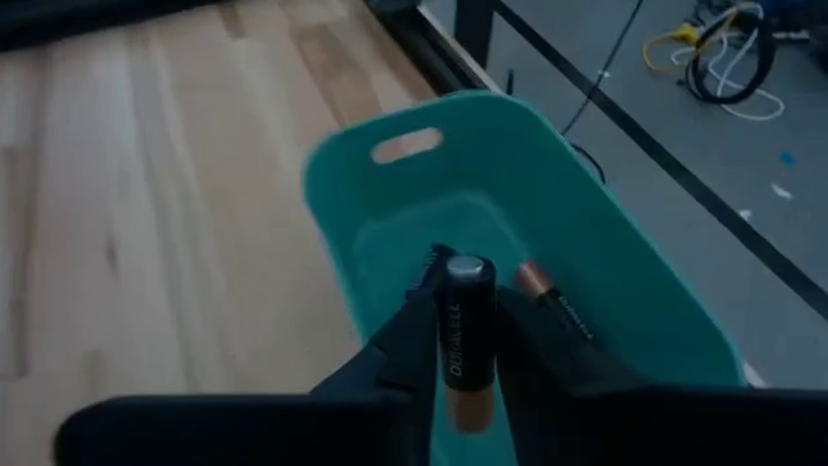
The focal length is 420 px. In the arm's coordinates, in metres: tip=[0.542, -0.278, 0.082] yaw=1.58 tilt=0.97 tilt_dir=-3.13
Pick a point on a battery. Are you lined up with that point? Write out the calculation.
Battery: pixel (467, 339)
Going straight down, the gripper lands at: (458, 306)
Error right in the picture ≈ 0.001 m
Error up in the picture ≈ -0.011 m
Picture right, in the arm's axes = (cos(yaw), sin(yaw)) = (cos(1.58), sin(1.58)) = (-0.009, 1.000)
Picture up, in the arm's axes = (-sin(yaw), cos(yaw)) = (-1.000, -0.009)
Move = error right × picture right + error up × picture up = 0.001 × (-0.009, 1.000) + (-0.011) × (-1.000, -0.009) = (0.011, 0.001) m
Goal = tip + move = (0.542, -0.278) + (0.011, 0.001) = (0.553, -0.277) m
Length of the move = √(0.011² + 0.001²) = 0.011 m
Lined up (within 0.02 m)? 0.011 < 0.02, so yes
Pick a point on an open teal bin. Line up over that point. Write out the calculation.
Open teal bin: pixel (608, 259)
Going straight down, the gripper lands at: (458, 306)
Error right in the picture ≈ 0.059 m
Error up in the picture ≈ 0.034 m
Picture right, in the arm's axes = (cos(yaw), sin(yaw)) = (cos(1.58), sin(1.58)) = (-0.009, 1.000)
Picture up, in the arm's axes = (-sin(yaw), cos(yaw)) = (-1.000, -0.009)
Move = error right × picture right + error up × picture up = 0.059 × (-0.009, 1.000) + 0.034 × (-1.000, -0.009) = (-0.035, 0.059) m
Goal = tip + move = (0.542, -0.278) + (-0.035, 0.059) = (0.507, -0.219) m
Length of the move = √((-0.035)² + 0.059²) = 0.069 m
Lined up before the move (within 0.02 m)? 0.069 ≥ 0.02, so no
